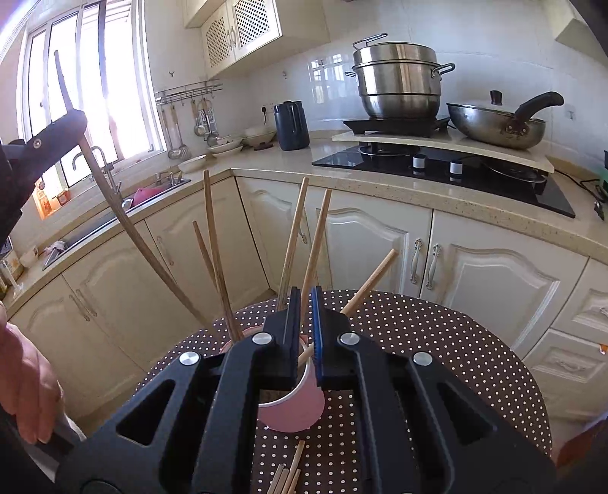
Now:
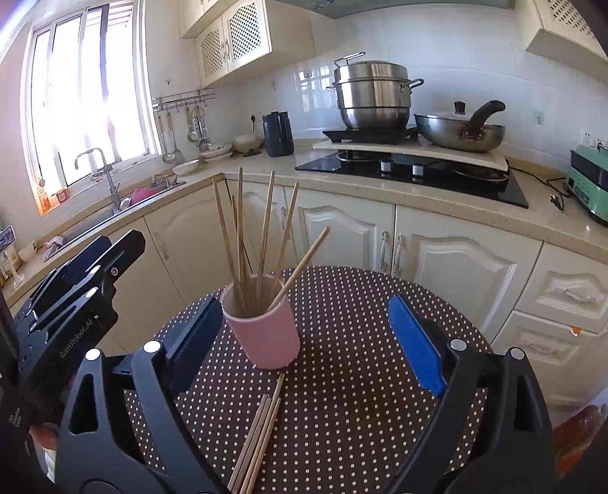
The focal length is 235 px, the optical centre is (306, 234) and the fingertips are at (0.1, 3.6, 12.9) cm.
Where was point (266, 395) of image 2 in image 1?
[283, 464]
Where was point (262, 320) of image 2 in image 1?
[287, 399]
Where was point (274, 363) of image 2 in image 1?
[292, 428]
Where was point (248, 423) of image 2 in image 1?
[261, 493]
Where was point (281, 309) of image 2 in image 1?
[307, 381]
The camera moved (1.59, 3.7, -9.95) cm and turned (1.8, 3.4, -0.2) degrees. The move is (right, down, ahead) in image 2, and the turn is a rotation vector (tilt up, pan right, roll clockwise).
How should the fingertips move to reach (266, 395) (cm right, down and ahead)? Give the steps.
Same point in image 1: (283, 464)
Lens distortion: too large to triangulate
Depth ≈ 23.8 cm
Right of the camera ≈ -4.9 cm
Down from the camera ≈ 19.9 cm
From the fingertips = (right, down, depth) − fingertips = (-4.9, 19.9, 23.8) − (0.1, 3.6, 12.9) = (-5.0, 16.3, 10.9) cm
If I closed now, would that point be between the fingertips? no
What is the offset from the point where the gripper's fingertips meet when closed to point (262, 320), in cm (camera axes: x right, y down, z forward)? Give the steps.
Same point in image 1: (287, 399)
Lens distortion: too large to triangulate
Depth ≈ 23.5 cm
Right of the camera ≈ -4.7 cm
Down from the camera ≈ 9.2 cm
From the fingertips = (right, down, depth) − fingertips = (-4.7, 9.2, 23.5) − (0.1, 3.6, 12.9) = (-4.8, 5.6, 10.6) cm
If I closed now, would that point be between the fingertips? no
